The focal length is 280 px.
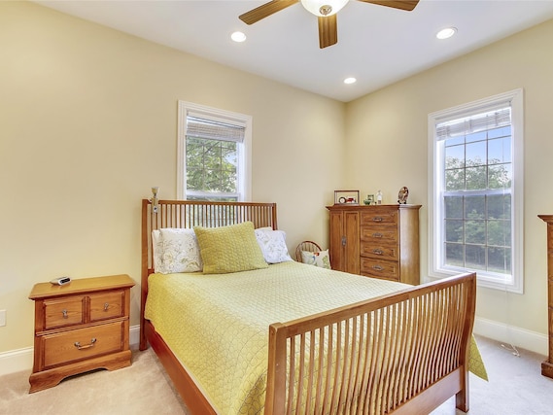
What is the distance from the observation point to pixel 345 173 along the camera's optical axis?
4.49 m

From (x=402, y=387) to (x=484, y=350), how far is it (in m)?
1.78

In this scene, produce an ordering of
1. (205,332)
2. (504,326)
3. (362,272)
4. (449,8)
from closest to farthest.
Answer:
(205,332), (449,8), (504,326), (362,272)

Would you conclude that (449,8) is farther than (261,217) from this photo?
No

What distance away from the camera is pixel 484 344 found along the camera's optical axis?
276 centimetres

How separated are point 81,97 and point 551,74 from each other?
4189mm

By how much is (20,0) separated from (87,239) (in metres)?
2.03

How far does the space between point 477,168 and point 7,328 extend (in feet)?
15.3

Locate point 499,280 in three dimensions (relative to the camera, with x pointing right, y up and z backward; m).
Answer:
(2.23, -0.73, -2.88)

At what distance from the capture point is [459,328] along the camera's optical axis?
1.79m

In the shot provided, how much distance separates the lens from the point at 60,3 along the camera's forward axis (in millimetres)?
2340

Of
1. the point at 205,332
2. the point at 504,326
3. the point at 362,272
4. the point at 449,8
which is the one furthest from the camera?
the point at 362,272

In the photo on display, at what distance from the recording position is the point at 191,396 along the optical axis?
1.55 metres

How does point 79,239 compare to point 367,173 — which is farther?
point 367,173

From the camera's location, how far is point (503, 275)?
2.91 m

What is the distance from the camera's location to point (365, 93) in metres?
4.17

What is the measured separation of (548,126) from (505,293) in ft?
5.23

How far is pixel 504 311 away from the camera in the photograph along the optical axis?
2834mm

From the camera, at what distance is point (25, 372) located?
7.26 feet

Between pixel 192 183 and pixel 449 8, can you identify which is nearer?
pixel 449 8

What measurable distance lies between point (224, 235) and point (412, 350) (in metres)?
1.72

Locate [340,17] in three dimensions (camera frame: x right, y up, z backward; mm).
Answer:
(560, 1662, -2500)

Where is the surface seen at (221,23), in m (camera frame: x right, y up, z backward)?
(-0.51, 1.68, -2.58)
